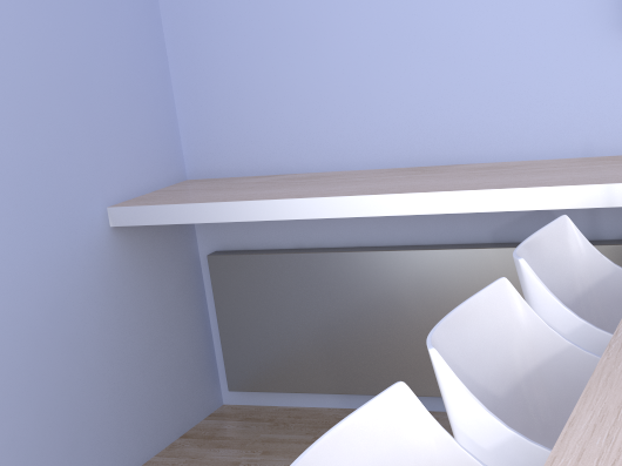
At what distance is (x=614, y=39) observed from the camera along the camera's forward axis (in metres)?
2.96

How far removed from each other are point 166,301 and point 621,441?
2366mm

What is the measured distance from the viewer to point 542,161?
3.11m

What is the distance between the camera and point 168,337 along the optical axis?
11.8 feet

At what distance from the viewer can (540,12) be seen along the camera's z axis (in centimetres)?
304

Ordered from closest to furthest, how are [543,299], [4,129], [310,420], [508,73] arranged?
[543,299]
[4,129]
[508,73]
[310,420]

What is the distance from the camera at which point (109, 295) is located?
3.31m

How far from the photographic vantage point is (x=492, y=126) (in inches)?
125

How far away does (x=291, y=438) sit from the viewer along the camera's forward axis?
3462 millimetres

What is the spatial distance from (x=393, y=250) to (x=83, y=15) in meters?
1.19

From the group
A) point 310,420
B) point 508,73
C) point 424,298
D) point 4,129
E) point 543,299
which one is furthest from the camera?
point 310,420

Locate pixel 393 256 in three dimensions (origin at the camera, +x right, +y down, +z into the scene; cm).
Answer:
(27, 8, 335)

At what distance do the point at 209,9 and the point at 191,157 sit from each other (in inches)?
20.2

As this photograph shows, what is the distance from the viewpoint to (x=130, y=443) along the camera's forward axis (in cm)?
338

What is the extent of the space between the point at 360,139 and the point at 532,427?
5.07 ft

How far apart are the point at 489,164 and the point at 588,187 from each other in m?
0.57

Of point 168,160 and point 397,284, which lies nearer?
point 397,284

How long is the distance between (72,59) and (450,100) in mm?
1143

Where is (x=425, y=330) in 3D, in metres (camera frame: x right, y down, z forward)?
(0.37, 0.32, 3.36)

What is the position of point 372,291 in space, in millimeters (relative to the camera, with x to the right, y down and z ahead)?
(203, 193, 3411)

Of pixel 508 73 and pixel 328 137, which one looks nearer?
pixel 508 73

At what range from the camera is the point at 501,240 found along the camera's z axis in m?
3.26
